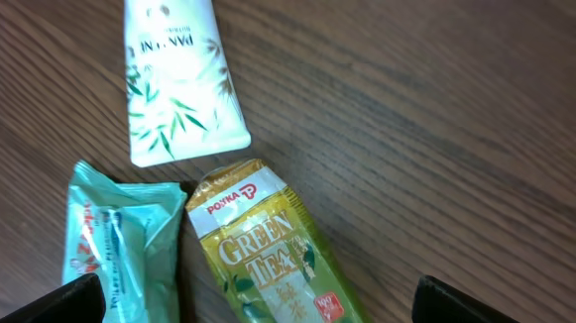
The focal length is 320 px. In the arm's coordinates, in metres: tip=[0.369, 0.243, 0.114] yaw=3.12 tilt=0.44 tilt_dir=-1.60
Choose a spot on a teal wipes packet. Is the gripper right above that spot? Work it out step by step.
Teal wipes packet: at (123, 216)
Spot straight below the gripper: (256, 241)
Gap right in the picture ~ -0.075 m
Gap up in the picture ~ 0.013 m
Picture right, in the arm's axes = (cos(yaw), sin(yaw)) = (cos(3.12), sin(3.12)) = (-1.000, 0.022)
Picture up, in the arm's axes = (-sin(yaw), cos(yaw)) = (-0.022, -1.000)
Move = gap right * picture right + gap up * picture up = -0.075 * (-1.000, 0.022) + 0.013 * (-0.022, -1.000) = (0.075, -0.015) m
Target = tip + move = (0.369, 0.243) + (0.075, -0.015) = (0.444, 0.228) m
Distance to move = sqrt(0.075**2 + (-0.015)**2) = 0.076 m
Lined up (within 0.02 m)? 0.076 >= 0.02, so no
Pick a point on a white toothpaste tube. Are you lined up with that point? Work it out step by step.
White toothpaste tube: at (186, 125)
Spot straight below the gripper: (256, 241)
Gap right in the picture ~ -0.043 m
Gap up in the picture ~ 0.068 m
Picture right, in the arm's axes = (cos(yaw), sin(yaw)) = (cos(3.12), sin(3.12)) = (-1.000, 0.022)
Picture up, in the arm's axes = (-sin(yaw), cos(yaw)) = (-0.022, -1.000)
Move = gap right * picture right + gap up * picture up = -0.043 * (-1.000, 0.022) + 0.068 * (-0.022, -1.000) = (0.042, -0.069) m
Target = tip + move = (0.369, 0.243) + (0.042, -0.069) = (0.411, 0.174) m
Distance to move = sqrt(0.042**2 + (-0.069)**2) = 0.081 m
Lined up (within 0.02 m)? 0.081 >= 0.02, so no
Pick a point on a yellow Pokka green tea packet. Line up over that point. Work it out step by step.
Yellow Pokka green tea packet: at (294, 303)
Spot straight below the gripper: (256, 241)
Gap right in the picture ~ 0.021 m
Gap up in the picture ~ -0.033 m
Picture right, in the arm's axes = (cos(yaw), sin(yaw)) = (cos(3.12), sin(3.12)) = (-1.000, 0.022)
Picture up, in the arm's axes = (-sin(yaw), cos(yaw)) = (-0.022, -1.000)
Move = gap right * picture right + gap up * picture up = 0.021 * (-1.000, 0.022) + (-0.033) * (-0.022, -1.000) = (-0.020, 0.033) m
Target = tip + move = (0.369, 0.243) + (-0.020, 0.033) = (0.349, 0.276) m
Distance to move = sqrt((-0.020)**2 + 0.033**2) = 0.039 m
Lined up already (within 0.02 m)? 0.039 >= 0.02, so no
